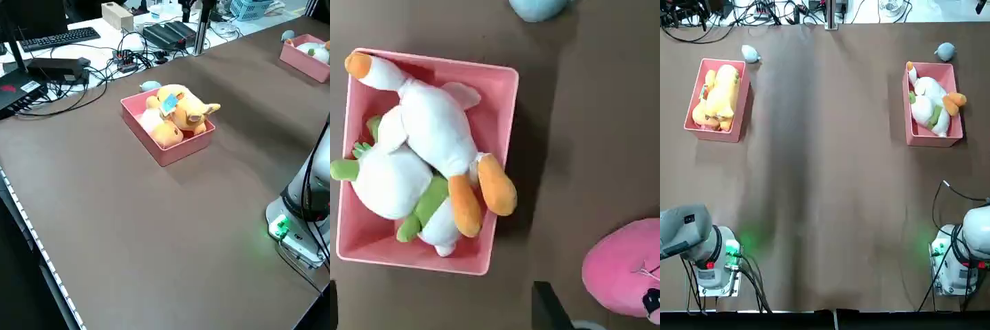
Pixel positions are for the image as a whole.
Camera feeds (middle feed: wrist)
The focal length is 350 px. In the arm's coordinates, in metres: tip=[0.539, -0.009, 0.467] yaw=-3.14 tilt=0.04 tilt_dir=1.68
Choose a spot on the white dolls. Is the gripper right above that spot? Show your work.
White dolls: at (429, 123)
Going straight down, the gripper lands at: (449, 164)
Gap right in the image ≈ -0.029 m
Gap up in the image ≈ 0.060 m
Image right, in the arm's axes = (cos(yaw), sin(yaw)) = (cos(-3.14), sin(-3.14)) = (-1.000, -0.002)
Image up, in the arm's axes = (-sin(yaw), cos(yaw)) = (0.002, -1.000)
Move = gap right * image right + gap up * image up = -0.029 * (-1.000, -0.002) + 0.060 * (0.002, -1.000) = (0.029, -0.060) m
Goal = tip + move = (0.539, -0.009) + (0.029, -0.060) = (0.568, -0.069) m
Length of the move = sqrt(0.029^2 + (-0.060)^2) = 0.067 m
Lined up (within 0.02 m)? 0.067 >= 0.02, so no
